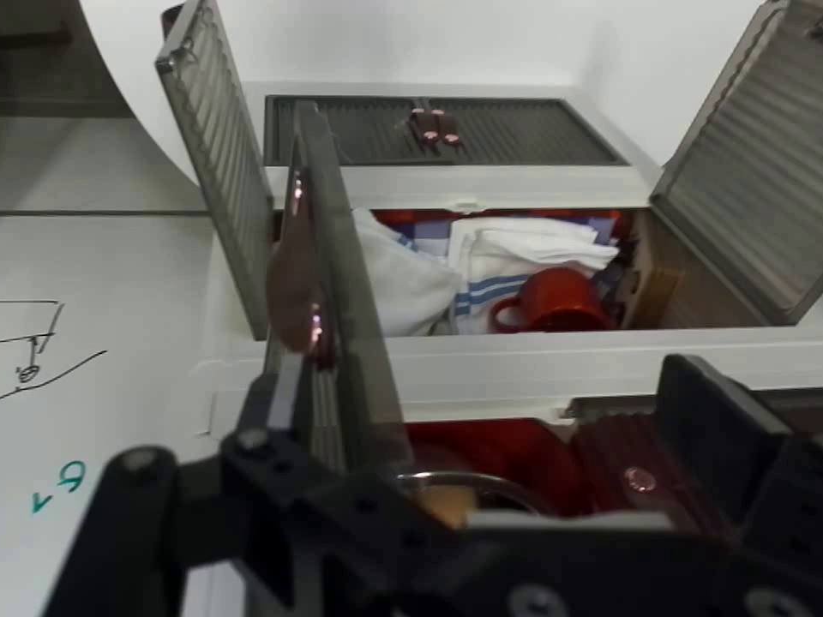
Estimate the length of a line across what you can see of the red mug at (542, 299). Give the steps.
True span ≈ 9.4 cm
Endpoints: (500, 301), (599, 298)
Apparent span = √((599 - 500)² + (301 - 298)²) = 99 px
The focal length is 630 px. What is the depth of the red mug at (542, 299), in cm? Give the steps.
Distance = focal length × true span / apparent span = 630 × 9.4 / 99 = 59.8 cm
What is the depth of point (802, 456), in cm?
11.4
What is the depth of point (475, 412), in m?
0.39
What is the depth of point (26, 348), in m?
0.84
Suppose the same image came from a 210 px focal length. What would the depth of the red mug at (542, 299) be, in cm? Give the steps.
Distance = focal length × true span / apparent span = 210 × 9.4 / 99 = 19.9 cm
